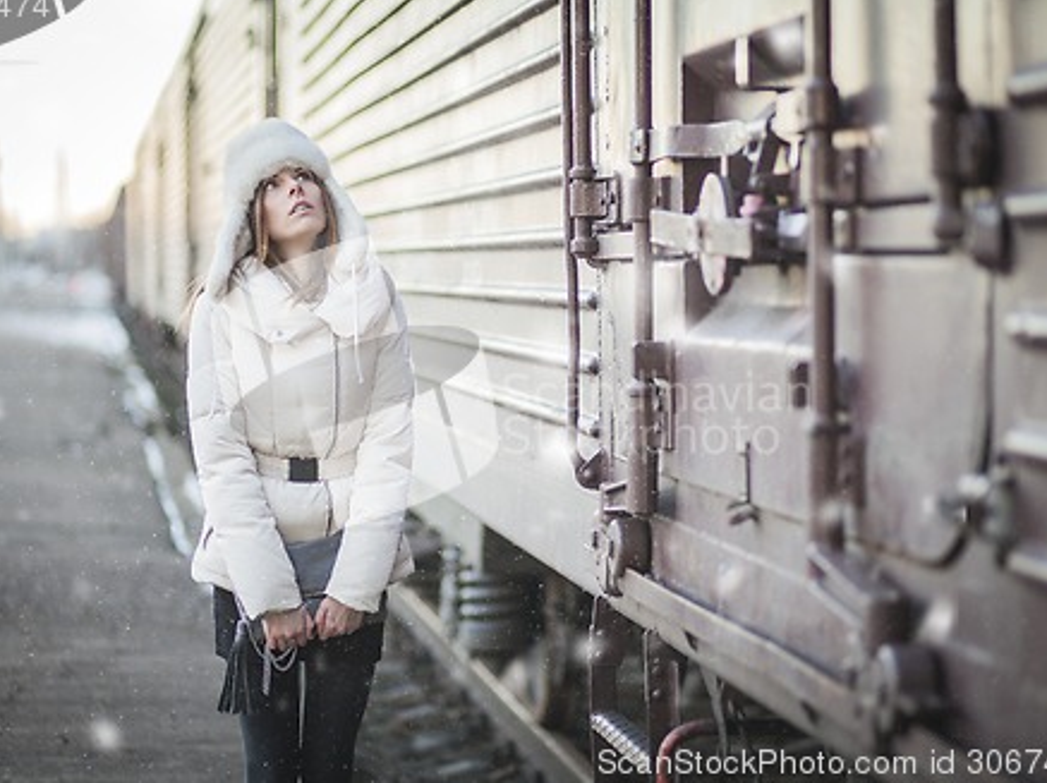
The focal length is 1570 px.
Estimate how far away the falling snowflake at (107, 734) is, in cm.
535.7
